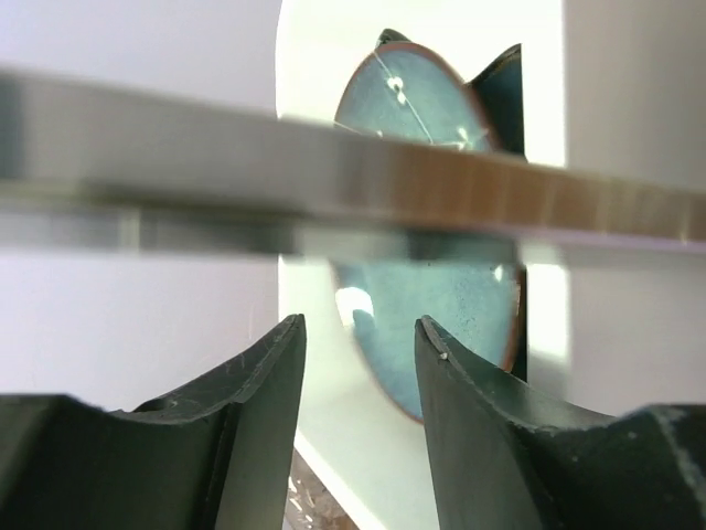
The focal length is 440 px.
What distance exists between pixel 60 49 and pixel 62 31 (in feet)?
0.125

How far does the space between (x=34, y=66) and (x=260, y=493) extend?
0.669 metres

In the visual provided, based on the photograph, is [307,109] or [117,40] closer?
[307,109]

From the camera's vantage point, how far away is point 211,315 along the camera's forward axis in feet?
2.369

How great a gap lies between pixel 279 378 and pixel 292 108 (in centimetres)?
28.6

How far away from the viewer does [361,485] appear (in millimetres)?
236

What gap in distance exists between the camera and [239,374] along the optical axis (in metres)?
0.092

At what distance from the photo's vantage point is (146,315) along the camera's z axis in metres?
0.681

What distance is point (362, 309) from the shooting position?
1.027 ft

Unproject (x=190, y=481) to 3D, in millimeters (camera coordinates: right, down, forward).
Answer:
(-23, 28, 58)

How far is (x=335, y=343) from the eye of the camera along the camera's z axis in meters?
0.355

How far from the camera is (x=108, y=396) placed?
0.654m

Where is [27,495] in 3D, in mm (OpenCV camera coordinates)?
(-26, 17, 33)

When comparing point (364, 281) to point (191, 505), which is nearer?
point (191, 505)

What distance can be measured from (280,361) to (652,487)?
85 millimetres

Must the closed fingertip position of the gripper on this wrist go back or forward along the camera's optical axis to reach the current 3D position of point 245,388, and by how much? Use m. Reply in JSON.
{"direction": "back", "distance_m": 0.064}

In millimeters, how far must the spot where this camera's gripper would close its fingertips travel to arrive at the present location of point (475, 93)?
132

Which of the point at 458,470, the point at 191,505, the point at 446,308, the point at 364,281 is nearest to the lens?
the point at 191,505

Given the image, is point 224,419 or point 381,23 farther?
point 381,23

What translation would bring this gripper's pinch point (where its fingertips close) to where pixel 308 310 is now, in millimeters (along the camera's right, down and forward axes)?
(-42, 13, 200)

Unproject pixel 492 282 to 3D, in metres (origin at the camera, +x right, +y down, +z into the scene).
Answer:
(0.056, 0.004, 0.187)

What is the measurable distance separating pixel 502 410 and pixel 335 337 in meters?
0.292

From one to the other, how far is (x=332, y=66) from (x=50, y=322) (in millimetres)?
568

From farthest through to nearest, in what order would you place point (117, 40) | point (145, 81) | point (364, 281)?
point (145, 81) > point (117, 40) > point (364, 281)

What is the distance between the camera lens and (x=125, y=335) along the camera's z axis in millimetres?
667

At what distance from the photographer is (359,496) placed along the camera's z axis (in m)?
0.224

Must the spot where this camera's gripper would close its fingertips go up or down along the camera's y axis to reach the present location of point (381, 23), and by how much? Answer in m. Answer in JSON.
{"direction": "up", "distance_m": 0.208}
